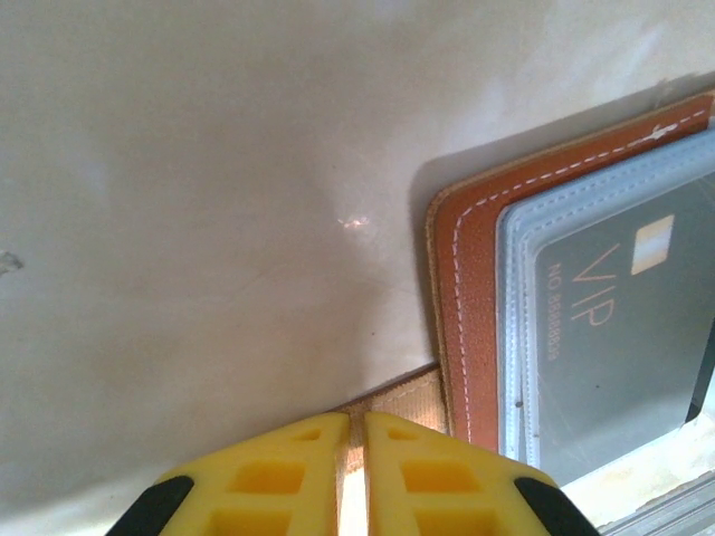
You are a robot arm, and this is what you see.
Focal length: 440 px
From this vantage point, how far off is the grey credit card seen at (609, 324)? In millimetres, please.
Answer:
About 91 mm.
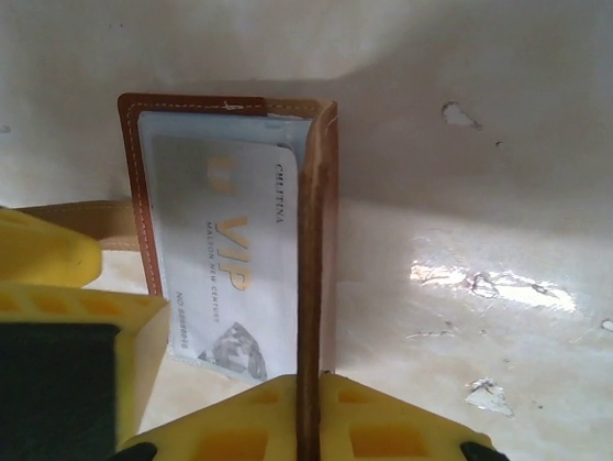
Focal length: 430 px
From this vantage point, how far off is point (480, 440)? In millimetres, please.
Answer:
About 65 mm.
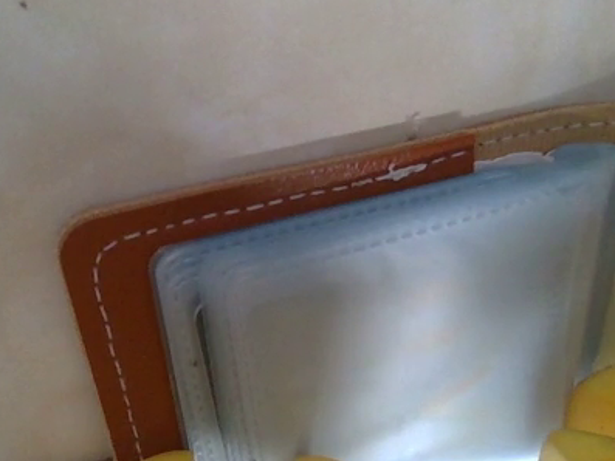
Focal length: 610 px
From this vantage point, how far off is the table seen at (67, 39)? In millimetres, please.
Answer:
About 64 mm.
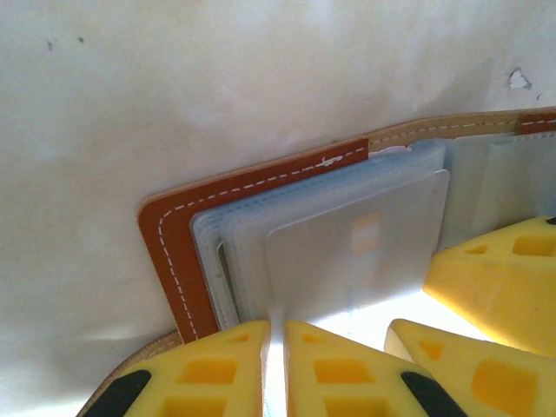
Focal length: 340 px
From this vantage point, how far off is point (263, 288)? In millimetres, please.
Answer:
About 84 mm.
